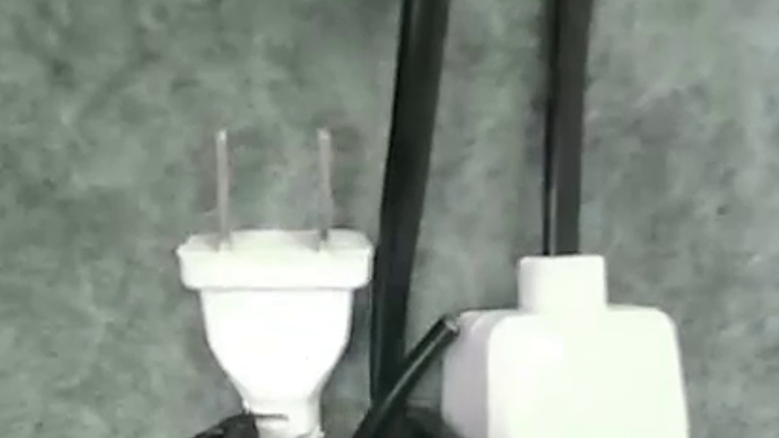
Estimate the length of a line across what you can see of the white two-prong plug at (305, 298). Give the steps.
Actual size ≈ 2.4 cm
Opposite edges: (207, 335), (370, 274)
Apparent size = √((370 − 207)² + (335 − 274)²) = 174 px
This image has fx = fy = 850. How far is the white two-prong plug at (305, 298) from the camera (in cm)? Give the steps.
Depth = focal length × actual size / apparent size = 850 × 2.4 / 174 = 11.7 cm
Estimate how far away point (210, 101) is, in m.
0.114
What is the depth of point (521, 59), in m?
0.121
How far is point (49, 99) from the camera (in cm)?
11.0
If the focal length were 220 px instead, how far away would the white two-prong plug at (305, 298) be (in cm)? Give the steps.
Depth = focal length × actual size / apparent size = 220 × 2.4 / 174 = 3.0 cm
